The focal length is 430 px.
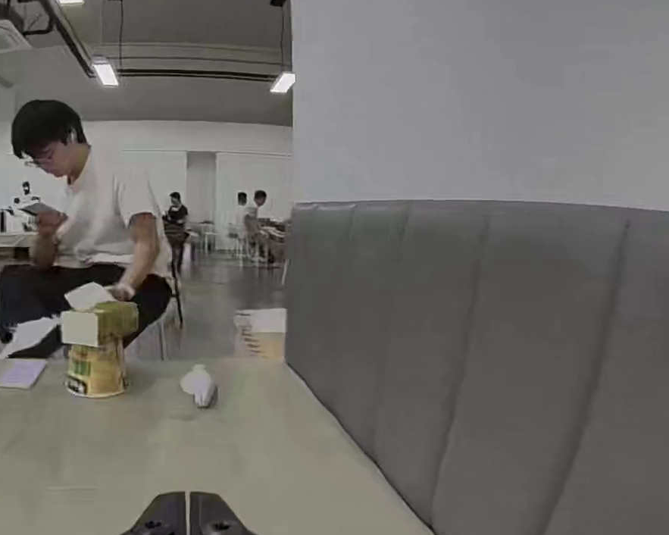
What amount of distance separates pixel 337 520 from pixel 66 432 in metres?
0.436

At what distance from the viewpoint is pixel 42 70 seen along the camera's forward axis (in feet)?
22.572

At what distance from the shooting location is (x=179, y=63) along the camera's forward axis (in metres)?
8.311

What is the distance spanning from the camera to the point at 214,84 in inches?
328.35

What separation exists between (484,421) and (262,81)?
9.288m

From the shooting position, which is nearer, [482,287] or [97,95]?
[482,287]

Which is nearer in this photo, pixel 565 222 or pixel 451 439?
pixel 565 222

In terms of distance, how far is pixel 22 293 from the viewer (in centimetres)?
114.4

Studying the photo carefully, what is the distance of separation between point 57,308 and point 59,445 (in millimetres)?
838

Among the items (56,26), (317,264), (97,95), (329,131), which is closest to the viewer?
(317,264)

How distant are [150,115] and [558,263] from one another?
29.635 ft

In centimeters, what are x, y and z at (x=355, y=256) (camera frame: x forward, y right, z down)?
(70.0, 3.5, -1.8)

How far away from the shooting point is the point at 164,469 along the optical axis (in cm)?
51.0

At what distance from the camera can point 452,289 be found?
0.478 metres

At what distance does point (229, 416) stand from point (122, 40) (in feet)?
33.175

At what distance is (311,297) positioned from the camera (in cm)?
88.4

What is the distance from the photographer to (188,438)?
1.992ft

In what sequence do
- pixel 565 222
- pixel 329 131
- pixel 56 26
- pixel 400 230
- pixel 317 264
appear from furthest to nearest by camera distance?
1. pixel 56 26
2. pixel 329 131
3. pixel 317 264
4. pixel 400 230
5. pixel 565 222

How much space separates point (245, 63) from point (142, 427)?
9.623m

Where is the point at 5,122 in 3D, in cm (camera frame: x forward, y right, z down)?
(667.7, -638.4, -323.5)

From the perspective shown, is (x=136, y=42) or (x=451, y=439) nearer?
(x=451, y=439)

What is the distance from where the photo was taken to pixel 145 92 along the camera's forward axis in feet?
25.629

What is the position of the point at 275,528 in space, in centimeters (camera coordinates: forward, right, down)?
(43.6, -5.1, 29.9)
